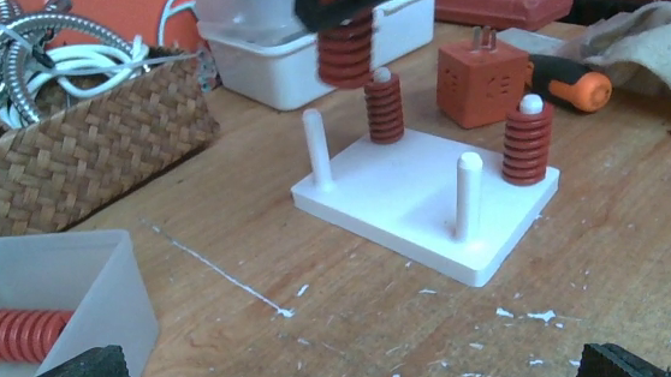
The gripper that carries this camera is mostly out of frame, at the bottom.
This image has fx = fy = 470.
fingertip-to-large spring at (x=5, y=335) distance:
0.248 m
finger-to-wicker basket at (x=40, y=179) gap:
0.337 m
